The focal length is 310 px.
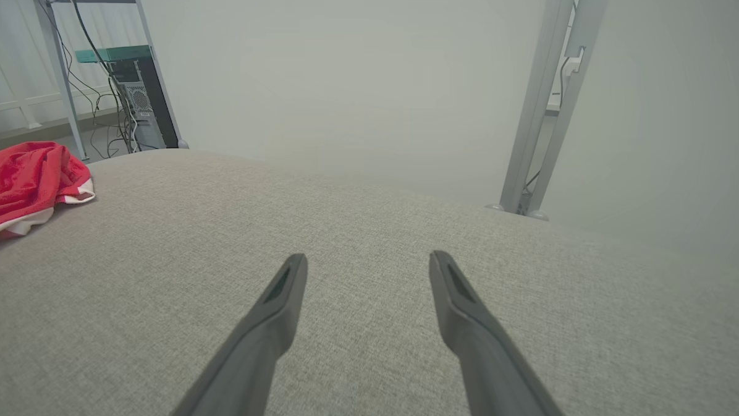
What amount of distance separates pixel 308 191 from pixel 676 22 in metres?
0.480

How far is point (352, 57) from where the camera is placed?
58.0cm

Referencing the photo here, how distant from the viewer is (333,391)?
4.74 inches

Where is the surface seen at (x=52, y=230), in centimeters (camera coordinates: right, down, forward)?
(-26.8, 1.8, 24.4)

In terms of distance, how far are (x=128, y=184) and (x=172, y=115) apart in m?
0.682

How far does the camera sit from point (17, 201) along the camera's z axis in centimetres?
24.9

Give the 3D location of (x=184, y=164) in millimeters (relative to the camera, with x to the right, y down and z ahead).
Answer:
(-245, -58, 403)

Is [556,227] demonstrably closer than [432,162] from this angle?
Yes

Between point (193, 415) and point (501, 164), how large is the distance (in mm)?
552

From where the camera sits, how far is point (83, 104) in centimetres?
159.4

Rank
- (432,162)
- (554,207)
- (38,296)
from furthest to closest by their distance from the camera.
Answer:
(432,162) > (554,207) > (38,296)

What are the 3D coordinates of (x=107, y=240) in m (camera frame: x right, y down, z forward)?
(-0.202, 0.025, 0.227)

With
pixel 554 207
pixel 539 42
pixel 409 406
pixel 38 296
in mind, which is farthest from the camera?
pixel 554 207

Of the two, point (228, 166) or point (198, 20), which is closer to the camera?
point (228, 166)

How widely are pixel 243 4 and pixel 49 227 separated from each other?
588 millimetres

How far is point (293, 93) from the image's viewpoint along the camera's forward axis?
67.5cm

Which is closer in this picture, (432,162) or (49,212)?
(49,212)

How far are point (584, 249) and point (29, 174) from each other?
48.4 centimetres

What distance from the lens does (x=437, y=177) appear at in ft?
1.935

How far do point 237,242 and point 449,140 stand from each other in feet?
1.420

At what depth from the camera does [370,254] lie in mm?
209

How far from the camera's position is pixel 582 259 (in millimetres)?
215

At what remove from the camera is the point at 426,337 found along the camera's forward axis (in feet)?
0.476
